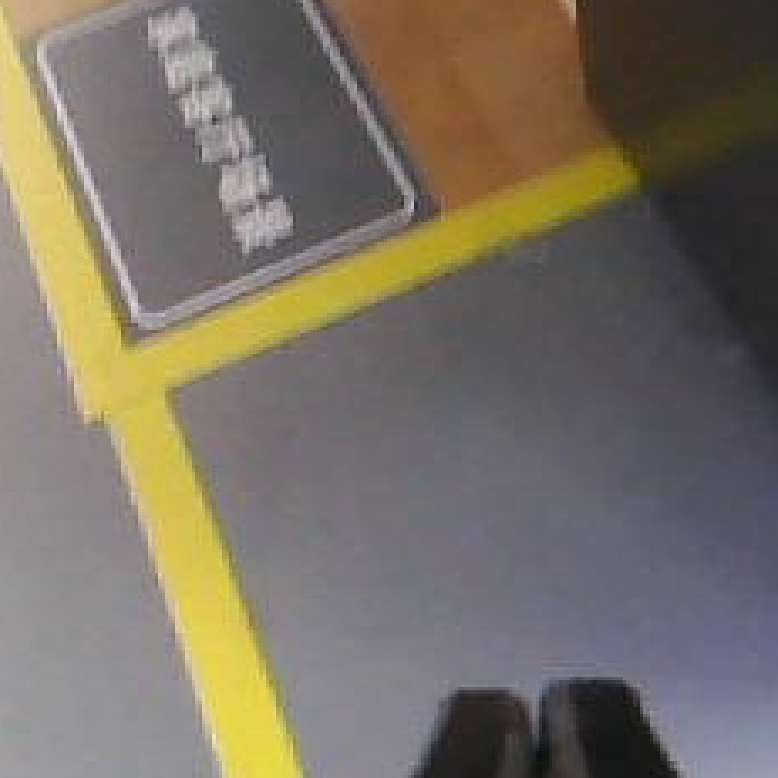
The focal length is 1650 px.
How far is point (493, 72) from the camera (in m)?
1.53
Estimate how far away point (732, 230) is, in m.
1.21
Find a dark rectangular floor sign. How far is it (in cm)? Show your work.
Location: (237, 153)
Opposite edges: (83, 189), (360, 74)
Size in pixels = √((360 − 83)² + (189 − 74)²) = 300 px
Actual size ≈ 27.9 cm
Distance from the camera = focal length × actual size / size in pixels = 1650 × 27.9 / 300 = 153.4 cm
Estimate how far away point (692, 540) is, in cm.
124.3
